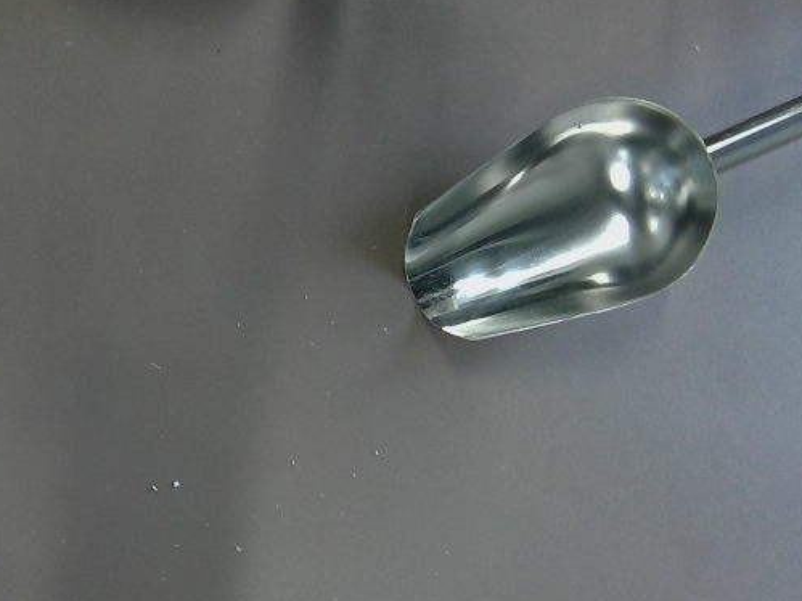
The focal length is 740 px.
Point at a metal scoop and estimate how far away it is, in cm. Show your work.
Pixel: (592, 212)
Edge pixels: (598, 101), (671, 283)
Apparent span = √((671 − 598)² + (283 − 101)²) = 196 px
True span ≈ 9.4 cm
Distance = focal length × true span / apparent span = 740 × 9.4 / 196 = 35.5 cm
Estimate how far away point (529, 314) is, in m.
0.365
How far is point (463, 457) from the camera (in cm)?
38.1
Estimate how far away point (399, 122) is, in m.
0.392
